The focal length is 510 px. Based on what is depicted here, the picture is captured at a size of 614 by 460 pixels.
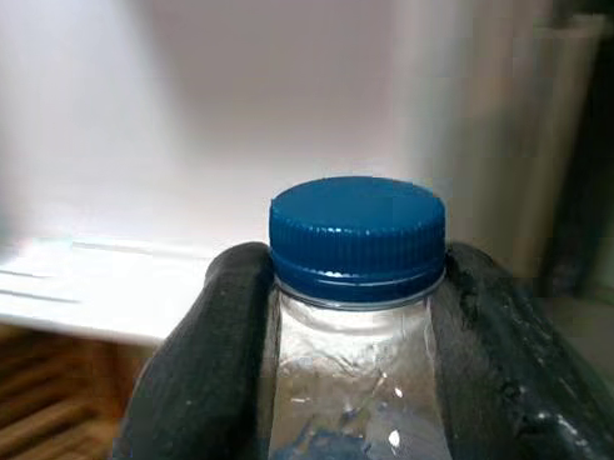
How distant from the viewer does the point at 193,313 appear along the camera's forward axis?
7.0 centimetres

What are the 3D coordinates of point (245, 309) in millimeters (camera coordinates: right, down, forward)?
(-8, 11, 70)

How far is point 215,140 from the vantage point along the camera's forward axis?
0.285 metres

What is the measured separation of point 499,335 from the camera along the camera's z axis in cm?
6.6

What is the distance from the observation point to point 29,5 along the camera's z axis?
27.3cm

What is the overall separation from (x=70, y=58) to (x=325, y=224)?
26.4cm

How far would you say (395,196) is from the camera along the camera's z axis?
8.4 centimetres

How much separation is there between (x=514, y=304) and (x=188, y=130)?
0.246m

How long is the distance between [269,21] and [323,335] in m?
0.208

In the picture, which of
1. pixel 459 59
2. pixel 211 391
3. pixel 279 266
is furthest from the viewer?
pixel 459 59

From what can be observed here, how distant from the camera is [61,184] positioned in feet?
1.035

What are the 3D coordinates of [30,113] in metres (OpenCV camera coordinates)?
(-0.164, -0.069, 0.299)

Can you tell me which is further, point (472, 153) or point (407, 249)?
point (472, 153)

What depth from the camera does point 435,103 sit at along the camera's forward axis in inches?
8.43

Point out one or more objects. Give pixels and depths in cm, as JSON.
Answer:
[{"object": "blue screw cap", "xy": [359, 239], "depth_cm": 7.3}]

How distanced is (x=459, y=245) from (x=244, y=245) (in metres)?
0.038

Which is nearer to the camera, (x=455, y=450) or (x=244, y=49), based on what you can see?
(x=455, y=450)

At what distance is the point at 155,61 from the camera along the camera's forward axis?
27.3 centimetres
